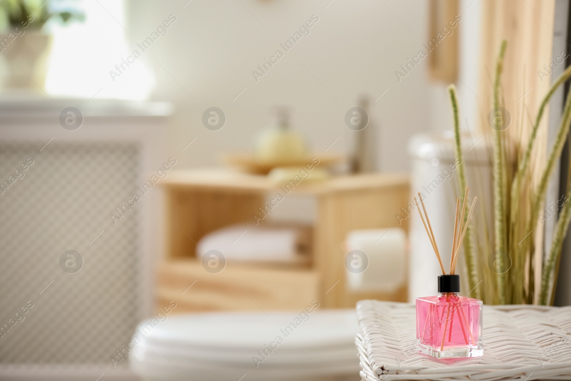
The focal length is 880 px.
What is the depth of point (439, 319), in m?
0.952
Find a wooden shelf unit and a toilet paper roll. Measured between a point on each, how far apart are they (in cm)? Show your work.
Wooden shelf unit: pixel (271, 282), depth ~ 170.7 cm
Toilet paper roll: pixel (375, 260), depth ~ 154.0 cm
Gap in the image plane ~ 19.5 cm
Depth gap = 170.7 - 154.0 = 16.7 cm
Total distance = sqrt(gap in the image plane**2 + depth gap**2) = sqrt(19.5**2 + 16.7**2) = 25.7 cm
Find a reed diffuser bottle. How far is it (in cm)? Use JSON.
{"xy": [449, 307], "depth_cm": 95.4}
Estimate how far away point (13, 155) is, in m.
2.033
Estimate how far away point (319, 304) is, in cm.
166.9
